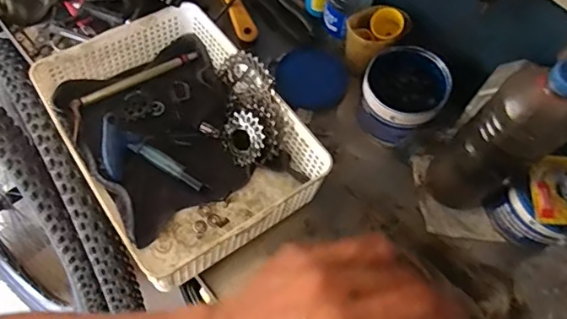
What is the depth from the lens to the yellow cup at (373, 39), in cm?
67.8
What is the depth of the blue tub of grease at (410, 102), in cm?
64.1
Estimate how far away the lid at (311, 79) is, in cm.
72.5
